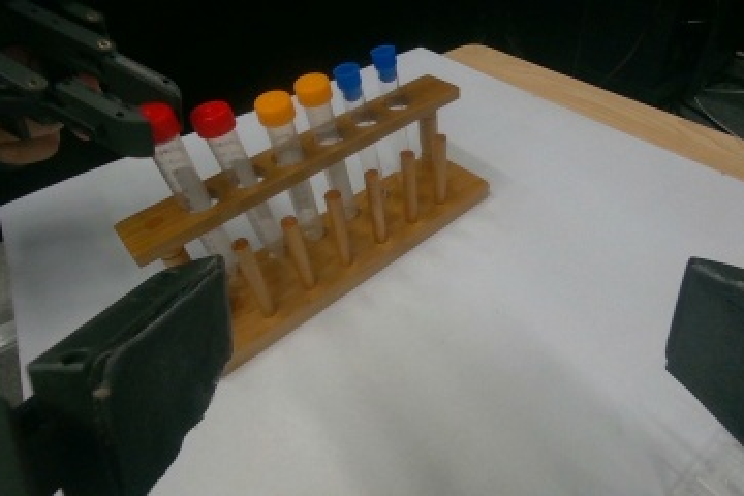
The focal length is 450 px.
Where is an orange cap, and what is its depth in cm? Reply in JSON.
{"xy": [273, 104], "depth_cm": 24.3}
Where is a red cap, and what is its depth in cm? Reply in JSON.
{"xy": [211, 118], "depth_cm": 22.5}
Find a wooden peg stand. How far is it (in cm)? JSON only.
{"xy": [430, 191], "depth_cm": 35.3}
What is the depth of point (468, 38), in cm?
158.7
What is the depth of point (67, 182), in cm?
43.9
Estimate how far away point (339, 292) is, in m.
0.300
